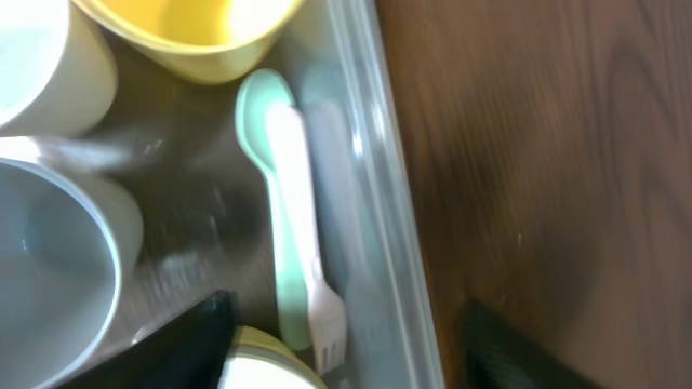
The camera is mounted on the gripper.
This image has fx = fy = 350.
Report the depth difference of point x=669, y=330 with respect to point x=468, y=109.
67 mm
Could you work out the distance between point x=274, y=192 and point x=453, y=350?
170 mm
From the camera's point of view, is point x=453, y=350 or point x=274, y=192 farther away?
point x=453, y=350
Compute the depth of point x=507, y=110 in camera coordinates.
247 mm
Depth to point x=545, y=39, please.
252 mm
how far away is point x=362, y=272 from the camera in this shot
223 mm
